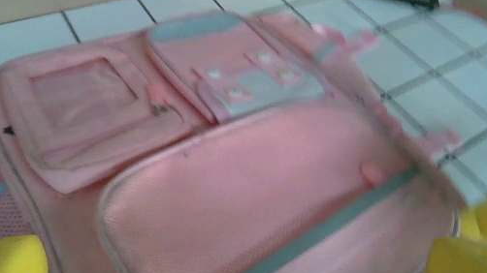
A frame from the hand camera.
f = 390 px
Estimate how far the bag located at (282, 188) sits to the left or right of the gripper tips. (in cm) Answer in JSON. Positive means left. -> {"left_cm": -3.2}
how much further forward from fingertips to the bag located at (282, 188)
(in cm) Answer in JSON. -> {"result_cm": 13.7}
